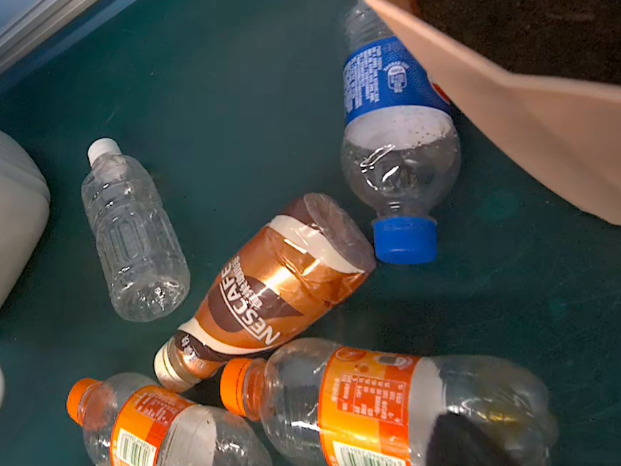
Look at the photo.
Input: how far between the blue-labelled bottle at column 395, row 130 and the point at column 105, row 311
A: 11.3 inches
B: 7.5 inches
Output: A
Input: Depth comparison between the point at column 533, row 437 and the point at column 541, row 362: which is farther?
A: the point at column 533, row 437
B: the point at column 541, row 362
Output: B
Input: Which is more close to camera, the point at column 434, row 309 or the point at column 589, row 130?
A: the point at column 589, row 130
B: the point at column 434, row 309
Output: A
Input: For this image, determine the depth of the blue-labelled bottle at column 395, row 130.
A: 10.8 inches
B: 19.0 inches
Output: A
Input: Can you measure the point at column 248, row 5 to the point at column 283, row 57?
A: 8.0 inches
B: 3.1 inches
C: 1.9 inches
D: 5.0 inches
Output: B
